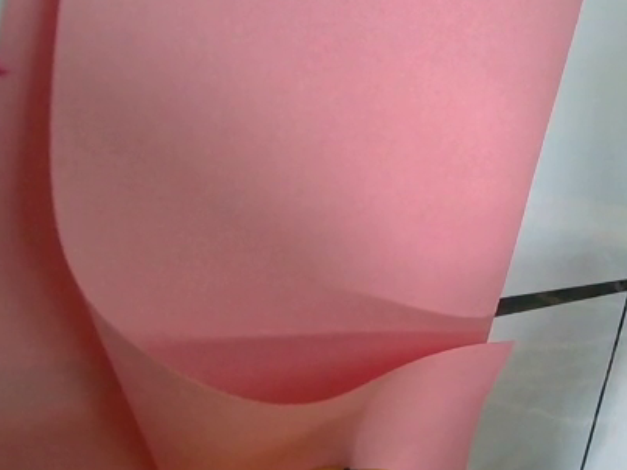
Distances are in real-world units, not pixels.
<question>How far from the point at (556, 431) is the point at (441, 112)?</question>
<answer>11.8 cm</answer>
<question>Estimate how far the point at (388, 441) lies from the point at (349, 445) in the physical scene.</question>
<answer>1.1 cm</answer>
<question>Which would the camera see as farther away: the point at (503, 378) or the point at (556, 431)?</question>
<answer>The point at (556, 431)</answer>
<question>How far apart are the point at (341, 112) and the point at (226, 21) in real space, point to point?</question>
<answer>2.1 cm</answer>
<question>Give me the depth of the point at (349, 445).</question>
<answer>9.3 cm</answer>
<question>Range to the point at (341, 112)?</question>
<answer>7.8 cm</answer>
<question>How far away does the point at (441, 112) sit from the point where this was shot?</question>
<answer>9.4 cm</answer>
